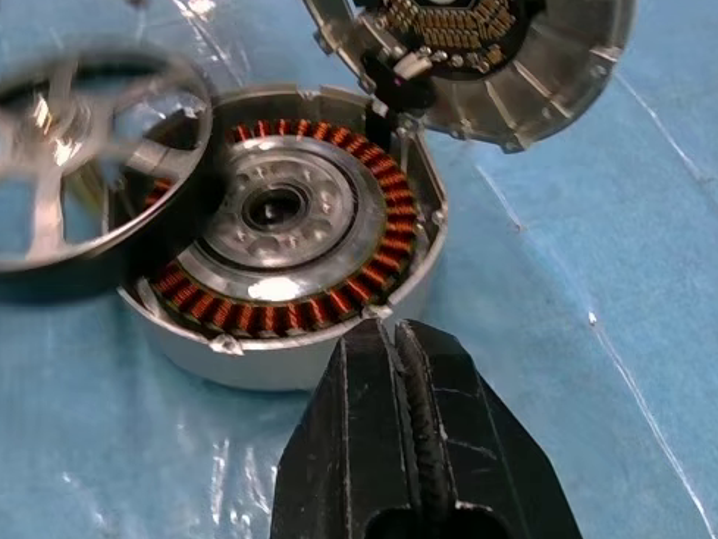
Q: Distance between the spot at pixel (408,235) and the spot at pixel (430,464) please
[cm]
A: Roughly 8.8 cm in a straight line.
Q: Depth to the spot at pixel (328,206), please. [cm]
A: It's roughly 15.4 cm from the lens.
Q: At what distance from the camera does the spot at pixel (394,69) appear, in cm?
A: It's about 15.2 cm away.
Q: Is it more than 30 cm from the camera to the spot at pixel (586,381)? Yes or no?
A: no
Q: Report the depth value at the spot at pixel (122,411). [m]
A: About 0.147 m from the camera.
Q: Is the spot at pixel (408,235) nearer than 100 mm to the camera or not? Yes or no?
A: no
